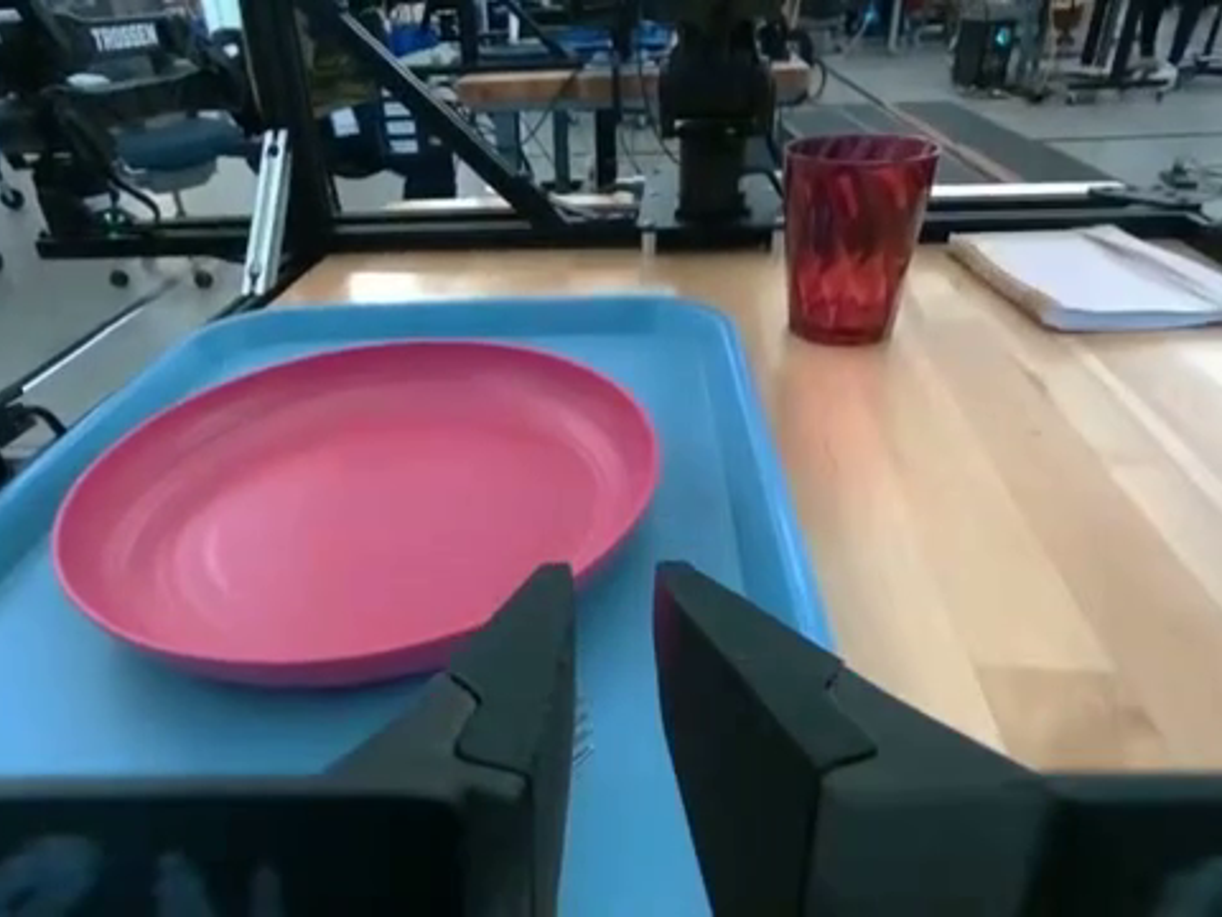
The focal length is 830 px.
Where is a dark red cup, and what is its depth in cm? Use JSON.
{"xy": [861, 177], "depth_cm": 46.0}
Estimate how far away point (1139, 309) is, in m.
0.512
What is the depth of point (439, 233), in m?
0.738
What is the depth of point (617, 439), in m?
0.380
